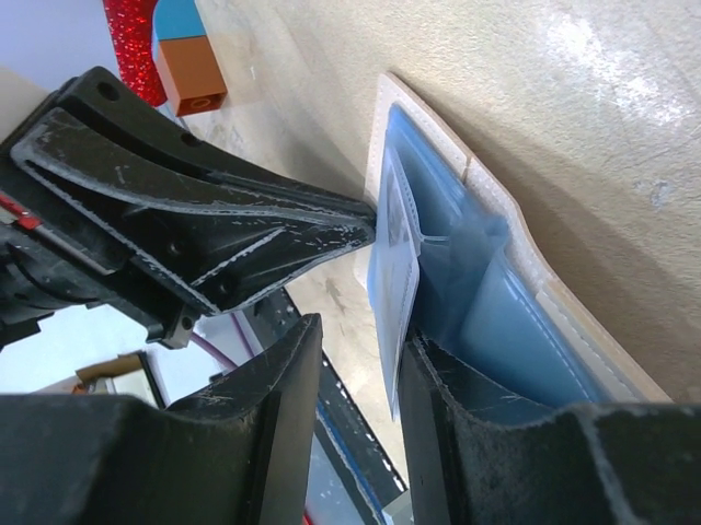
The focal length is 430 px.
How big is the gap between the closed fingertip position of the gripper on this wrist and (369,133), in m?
0.074

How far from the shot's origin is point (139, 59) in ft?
1.139

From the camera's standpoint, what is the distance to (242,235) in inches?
6.90

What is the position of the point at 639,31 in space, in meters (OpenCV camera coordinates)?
(0.055, -0.047, 0.084)

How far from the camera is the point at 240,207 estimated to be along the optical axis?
15.9cm

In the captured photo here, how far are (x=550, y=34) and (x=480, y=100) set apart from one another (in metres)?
0.026

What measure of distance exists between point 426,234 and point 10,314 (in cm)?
20.9

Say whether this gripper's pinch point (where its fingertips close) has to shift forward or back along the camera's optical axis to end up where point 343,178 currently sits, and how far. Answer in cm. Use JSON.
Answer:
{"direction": "forward", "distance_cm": 5.0}

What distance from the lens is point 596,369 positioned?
0.089 metres

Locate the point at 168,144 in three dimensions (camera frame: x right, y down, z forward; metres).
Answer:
(-0.071, -0.047, 0.160)

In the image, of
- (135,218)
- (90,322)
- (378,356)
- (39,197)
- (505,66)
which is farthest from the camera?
(90,322)

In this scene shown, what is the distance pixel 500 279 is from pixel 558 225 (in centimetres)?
2.5

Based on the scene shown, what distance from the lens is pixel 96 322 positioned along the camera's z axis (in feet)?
7.881

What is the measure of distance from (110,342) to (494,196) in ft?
8.829

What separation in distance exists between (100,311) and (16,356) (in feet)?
1.412

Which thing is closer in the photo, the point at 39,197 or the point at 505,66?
the point at 505,66

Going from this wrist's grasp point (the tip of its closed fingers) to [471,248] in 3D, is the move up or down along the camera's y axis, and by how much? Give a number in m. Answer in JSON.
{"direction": "up", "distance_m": 0.023}

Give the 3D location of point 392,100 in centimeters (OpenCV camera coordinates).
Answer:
(1.1, -5.8, 14.7)

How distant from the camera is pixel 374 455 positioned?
0.292 meters

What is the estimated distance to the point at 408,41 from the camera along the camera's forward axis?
135 millimetres

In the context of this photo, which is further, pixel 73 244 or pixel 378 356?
pixel 378 356

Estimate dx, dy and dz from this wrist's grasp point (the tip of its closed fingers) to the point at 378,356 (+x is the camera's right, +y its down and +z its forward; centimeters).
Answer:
(1.2, 3.0, 8.7)

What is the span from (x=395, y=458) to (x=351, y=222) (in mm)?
170

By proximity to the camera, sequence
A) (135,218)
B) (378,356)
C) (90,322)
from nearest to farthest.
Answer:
(135,218) < (378,356) < (90,322)

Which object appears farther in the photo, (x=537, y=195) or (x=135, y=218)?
(x=135, y=218)

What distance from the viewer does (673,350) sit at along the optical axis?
100mm

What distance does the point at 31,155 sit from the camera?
13.0 centimetres
